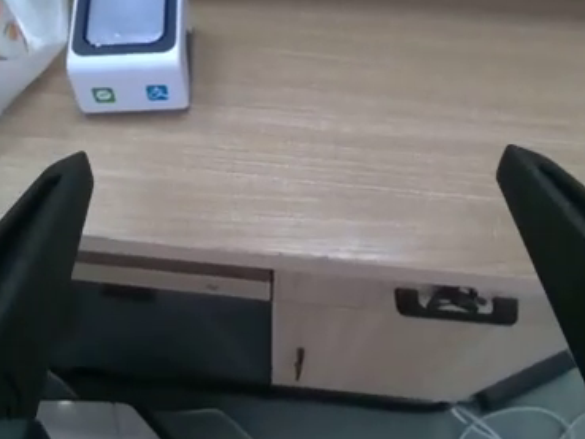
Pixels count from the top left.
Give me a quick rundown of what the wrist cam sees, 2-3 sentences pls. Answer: Two black gripper fingers reach in from the left and right over a light wood-grain counter. A white box-shaped device with a dark-framed top and green and blue logos sits at the upper left, next to part of a whitish plastic bag. Below the counter's front edge there's a cabinet front with a dark recessed pull, a dark open-looking area to its left, and some pale cables at the bottom right.
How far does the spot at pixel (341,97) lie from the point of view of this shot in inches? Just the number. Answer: 18.3
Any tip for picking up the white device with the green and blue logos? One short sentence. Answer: Grip it by its side walls and keep the fingers off the window on top.
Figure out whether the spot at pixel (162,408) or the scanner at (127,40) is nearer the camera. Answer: scanner at (127,40)
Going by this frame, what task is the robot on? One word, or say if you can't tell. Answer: Unclear
